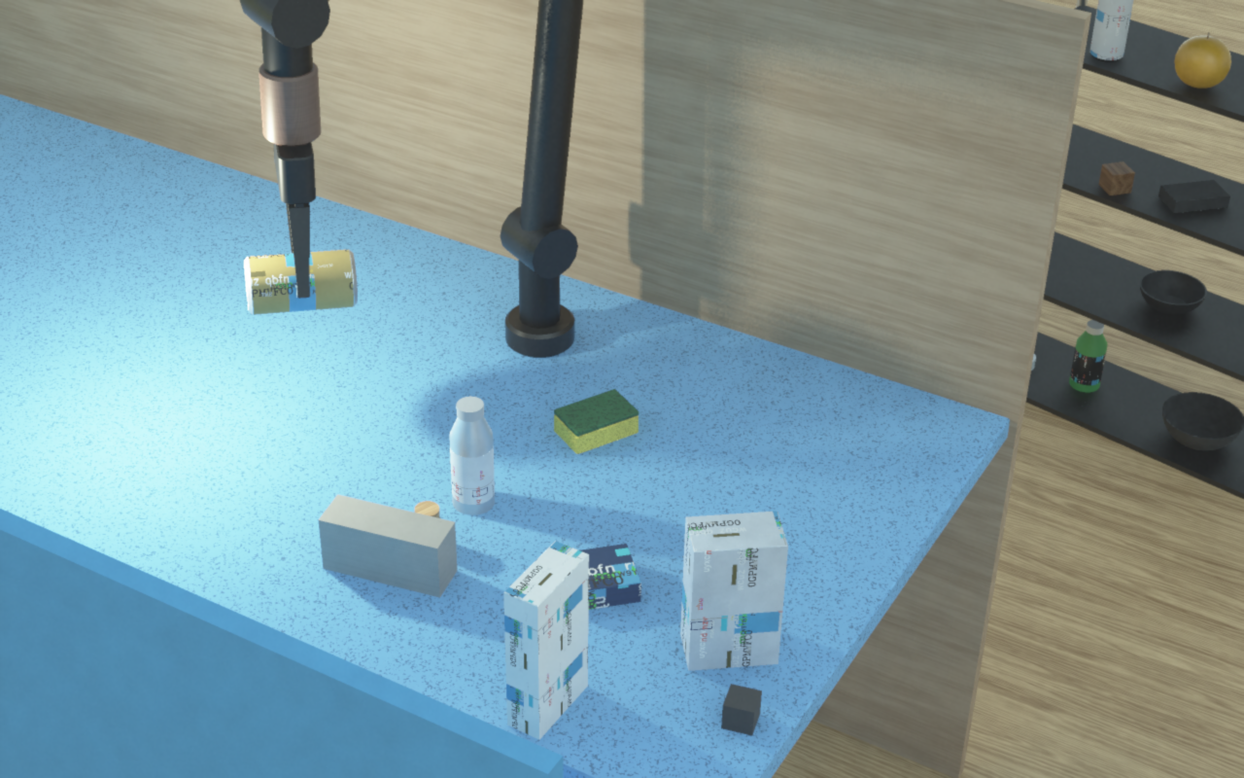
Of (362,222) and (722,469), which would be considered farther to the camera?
(362,222)

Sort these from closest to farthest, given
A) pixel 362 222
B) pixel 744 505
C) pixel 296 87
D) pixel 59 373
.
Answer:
pixel 296 87 → pixel 744 505 → pixel 59 373 → pixel 362 222

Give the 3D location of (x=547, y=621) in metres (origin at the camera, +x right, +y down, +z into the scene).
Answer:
(-0.070, 0.219, 1.784)

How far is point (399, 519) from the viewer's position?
2.02 meters

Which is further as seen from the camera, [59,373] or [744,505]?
[59,373]

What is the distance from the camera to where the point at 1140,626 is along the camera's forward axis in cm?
292.3

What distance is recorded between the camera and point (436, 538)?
1998 millimetres

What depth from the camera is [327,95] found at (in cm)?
261.6

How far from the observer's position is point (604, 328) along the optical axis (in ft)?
8.05

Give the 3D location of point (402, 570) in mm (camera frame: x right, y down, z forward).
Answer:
(-233, 193, 2019)

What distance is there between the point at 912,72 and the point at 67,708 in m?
1.14

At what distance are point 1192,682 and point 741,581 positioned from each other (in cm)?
122.4

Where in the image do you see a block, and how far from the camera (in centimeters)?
[388,545], 200.6 centimeters

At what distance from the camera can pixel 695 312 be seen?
247.5 cm

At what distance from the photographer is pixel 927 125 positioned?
2.16 m

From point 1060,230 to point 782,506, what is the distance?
6.380 feet

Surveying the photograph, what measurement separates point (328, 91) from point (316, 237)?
201 mm

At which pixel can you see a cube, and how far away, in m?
(741, 709), 1.849 m

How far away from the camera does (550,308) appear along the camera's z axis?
2377 millimetres
